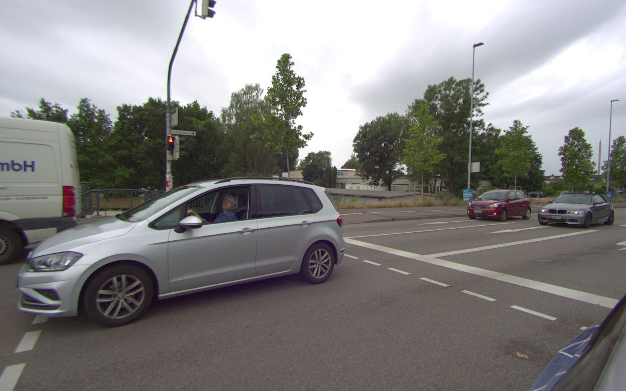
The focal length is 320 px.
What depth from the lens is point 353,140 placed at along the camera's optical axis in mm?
57585

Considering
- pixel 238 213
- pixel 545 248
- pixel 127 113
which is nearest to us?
pixel 238 213

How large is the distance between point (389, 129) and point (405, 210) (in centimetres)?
3292

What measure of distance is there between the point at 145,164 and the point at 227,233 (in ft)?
115

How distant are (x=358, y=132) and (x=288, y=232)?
172 ft

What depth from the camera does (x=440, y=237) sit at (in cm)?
1004

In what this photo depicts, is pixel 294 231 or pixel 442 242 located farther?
pixel 442 242

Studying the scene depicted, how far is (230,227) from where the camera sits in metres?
4.10

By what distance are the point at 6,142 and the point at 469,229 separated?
13078 millimetres

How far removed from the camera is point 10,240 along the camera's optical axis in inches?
229

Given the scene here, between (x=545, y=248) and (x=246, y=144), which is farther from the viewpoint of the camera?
(x=246, y=144)

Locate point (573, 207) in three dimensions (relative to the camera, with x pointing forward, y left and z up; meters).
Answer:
(12.98, -10.63, -0.60)

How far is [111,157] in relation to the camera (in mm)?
35161

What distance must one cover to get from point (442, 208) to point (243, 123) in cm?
2769

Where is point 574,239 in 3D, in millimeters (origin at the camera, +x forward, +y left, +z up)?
(9720, -7976, -1373)

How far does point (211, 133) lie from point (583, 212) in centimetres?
3937

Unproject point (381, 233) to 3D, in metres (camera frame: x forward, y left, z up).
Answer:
(10.55, -2.37, -1.31)

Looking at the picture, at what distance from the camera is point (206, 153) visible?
44.7m

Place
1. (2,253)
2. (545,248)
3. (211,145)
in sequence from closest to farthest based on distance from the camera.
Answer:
(2,253) → (545,248) → (211,145)

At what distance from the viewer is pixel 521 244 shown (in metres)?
8.72

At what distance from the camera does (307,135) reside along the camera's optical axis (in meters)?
18.8

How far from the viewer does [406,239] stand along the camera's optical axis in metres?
9.28

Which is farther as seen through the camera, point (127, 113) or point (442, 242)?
point (127, 113)
